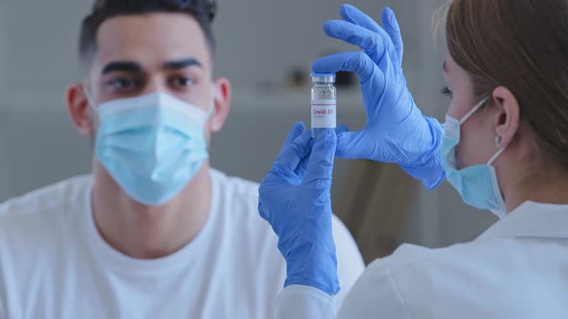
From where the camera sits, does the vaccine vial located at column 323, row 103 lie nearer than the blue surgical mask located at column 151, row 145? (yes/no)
yes
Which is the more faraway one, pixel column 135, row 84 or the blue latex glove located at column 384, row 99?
pixel column 135, row 84
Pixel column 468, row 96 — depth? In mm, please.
around 905 mm
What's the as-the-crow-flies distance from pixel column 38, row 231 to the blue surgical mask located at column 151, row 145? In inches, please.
around 6.8 in
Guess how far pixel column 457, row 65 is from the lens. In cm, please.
around 90.5 cm
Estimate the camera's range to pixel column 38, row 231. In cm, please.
around 127.2 cm
